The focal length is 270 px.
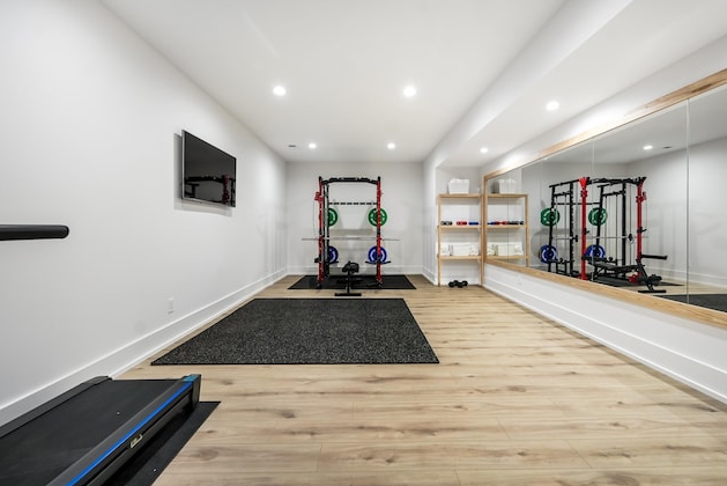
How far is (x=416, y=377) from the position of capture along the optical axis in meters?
1.98

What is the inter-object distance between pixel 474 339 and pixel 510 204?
2847 millimetres

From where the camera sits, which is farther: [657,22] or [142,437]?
[657,22]

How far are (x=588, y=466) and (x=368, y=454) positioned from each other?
3.34 feet

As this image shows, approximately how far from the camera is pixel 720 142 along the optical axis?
180cm

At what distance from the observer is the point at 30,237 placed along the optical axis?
142 cm

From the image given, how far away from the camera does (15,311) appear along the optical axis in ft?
4.92

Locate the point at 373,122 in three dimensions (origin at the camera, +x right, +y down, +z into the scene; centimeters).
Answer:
(17, -183, 407)

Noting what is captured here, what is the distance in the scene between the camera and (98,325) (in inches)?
76.1

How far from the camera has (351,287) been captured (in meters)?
5.23

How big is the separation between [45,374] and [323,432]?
1681mm

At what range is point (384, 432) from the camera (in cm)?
146

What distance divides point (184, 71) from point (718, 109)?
444 centimetres

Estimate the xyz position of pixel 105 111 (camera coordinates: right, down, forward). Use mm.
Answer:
(-1877, -958, 1981)

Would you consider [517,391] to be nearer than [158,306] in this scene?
Yes

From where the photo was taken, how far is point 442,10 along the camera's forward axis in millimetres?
2016

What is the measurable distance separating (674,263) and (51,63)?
453cm

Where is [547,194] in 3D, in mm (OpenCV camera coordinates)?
(2426, -633, 3508)

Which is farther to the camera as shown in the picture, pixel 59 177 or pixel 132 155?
pixel 132 155

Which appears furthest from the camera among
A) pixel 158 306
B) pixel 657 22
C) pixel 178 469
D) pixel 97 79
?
pixel 158 306

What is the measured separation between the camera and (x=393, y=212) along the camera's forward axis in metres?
6.50

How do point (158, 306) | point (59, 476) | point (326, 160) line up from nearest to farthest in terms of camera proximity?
point (59, 476) < point (158, 306) < point (326, 160)

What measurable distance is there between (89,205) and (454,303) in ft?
13.2
